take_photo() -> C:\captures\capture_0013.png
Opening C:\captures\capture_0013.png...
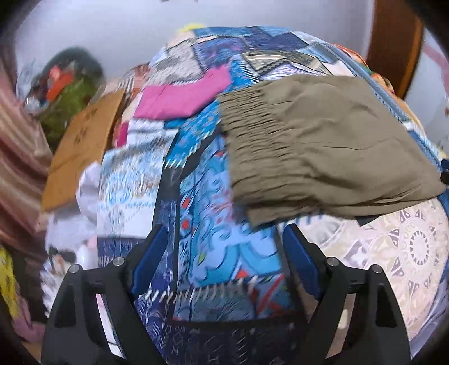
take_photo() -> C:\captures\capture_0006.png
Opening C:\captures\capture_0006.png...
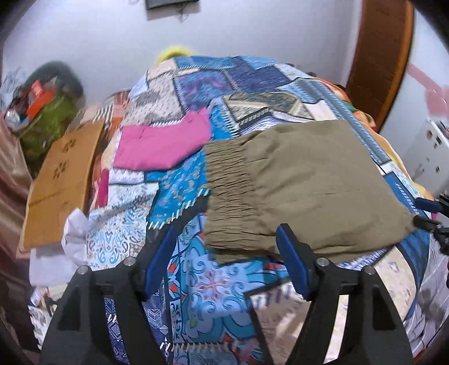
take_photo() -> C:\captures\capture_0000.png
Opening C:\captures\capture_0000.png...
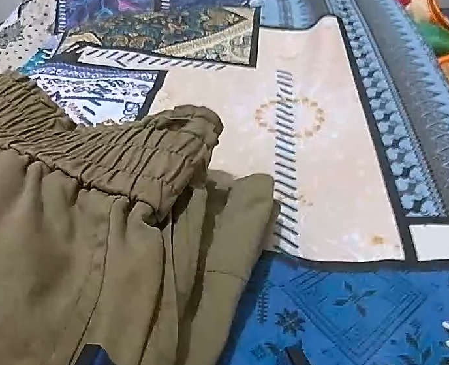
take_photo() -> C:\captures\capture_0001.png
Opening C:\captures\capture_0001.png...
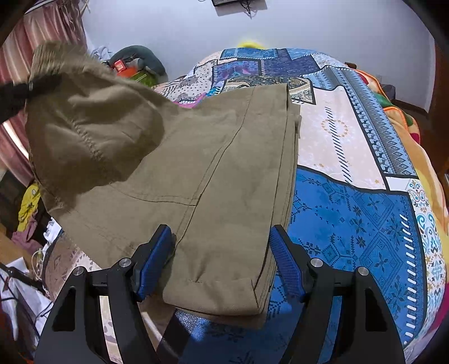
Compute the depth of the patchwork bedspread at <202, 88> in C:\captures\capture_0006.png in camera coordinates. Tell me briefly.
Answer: 547 mm.
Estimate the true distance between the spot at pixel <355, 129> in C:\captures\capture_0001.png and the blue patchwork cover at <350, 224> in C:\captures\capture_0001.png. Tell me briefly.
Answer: Close to 211 mm.
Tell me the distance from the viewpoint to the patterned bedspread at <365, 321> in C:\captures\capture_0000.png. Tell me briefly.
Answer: Maybe 165 mm.
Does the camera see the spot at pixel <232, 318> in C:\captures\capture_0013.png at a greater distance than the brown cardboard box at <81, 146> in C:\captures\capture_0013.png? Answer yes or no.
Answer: no
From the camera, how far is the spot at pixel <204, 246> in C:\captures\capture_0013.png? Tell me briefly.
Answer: Looks like 143 mm.
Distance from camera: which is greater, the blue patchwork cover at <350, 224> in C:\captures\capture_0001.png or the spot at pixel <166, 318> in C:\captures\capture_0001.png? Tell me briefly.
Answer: Probably the blue patchwork cover at <350, 224> in C:\captures\capture_0001.png.
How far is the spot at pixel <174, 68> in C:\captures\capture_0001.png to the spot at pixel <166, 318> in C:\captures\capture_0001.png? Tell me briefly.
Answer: They're about 1870 mm apart.
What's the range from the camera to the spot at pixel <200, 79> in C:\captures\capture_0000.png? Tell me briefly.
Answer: About 347 mm from the camera.
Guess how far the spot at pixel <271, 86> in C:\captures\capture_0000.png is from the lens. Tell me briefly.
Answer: The camera is 343 mm from the spot at pixel <271, 86> in C:\captures\capture_0000.png.
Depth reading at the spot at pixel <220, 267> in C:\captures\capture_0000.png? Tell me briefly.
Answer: The depth is 163 mm.
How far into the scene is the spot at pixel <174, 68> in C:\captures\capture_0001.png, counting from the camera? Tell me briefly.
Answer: I'd say 1401 mm.
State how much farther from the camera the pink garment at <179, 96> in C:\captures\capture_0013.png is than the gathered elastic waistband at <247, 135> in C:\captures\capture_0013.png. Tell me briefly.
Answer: 241 mm more distance.
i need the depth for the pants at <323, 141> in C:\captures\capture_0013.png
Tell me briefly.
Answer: It's 129 mm away.
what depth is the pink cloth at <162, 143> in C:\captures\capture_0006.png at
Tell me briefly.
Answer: 402 mm from the camera.
